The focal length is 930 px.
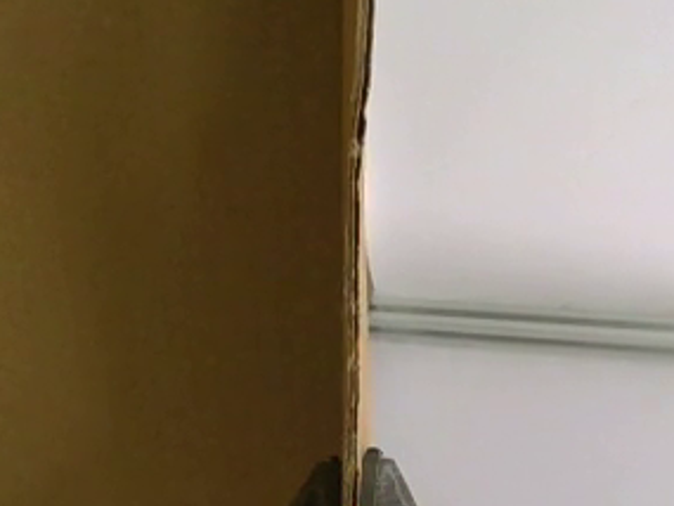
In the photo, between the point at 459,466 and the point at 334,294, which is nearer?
the point at 334,294

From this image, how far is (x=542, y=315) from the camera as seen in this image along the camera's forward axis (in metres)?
0.836

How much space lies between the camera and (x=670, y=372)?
0.787m

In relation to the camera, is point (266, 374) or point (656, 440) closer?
point (266, 374)

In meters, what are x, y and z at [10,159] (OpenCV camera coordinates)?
(-0.060, -0.017, 0.175)

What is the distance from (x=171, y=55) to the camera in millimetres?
169

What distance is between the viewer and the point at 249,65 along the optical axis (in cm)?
16.9

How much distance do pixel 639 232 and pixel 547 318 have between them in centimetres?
12.4

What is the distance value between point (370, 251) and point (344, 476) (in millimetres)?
713

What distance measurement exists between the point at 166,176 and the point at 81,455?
0.185 ft

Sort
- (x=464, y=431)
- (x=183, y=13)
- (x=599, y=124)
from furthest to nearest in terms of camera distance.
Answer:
(x=464, y=431), (x=599, y=124), (x=183, y=13)

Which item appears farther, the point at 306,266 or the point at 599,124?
the point at 599,124

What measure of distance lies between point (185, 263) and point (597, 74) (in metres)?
0.554

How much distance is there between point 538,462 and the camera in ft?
2.421

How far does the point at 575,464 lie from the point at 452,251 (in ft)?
0.698

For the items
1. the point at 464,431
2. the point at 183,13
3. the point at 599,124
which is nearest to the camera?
the point at 183,13

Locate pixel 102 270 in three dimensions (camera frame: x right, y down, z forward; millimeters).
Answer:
(-44, 4, 176)

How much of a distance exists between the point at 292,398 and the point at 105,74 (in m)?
0.068

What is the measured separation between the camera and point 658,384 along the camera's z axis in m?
0.780

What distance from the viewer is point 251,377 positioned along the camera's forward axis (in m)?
0.175

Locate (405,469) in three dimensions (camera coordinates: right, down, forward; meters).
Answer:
(0.057, 0.180, 0.756)

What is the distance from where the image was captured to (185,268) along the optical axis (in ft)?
0.573

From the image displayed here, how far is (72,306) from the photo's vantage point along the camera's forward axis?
17.7 cm
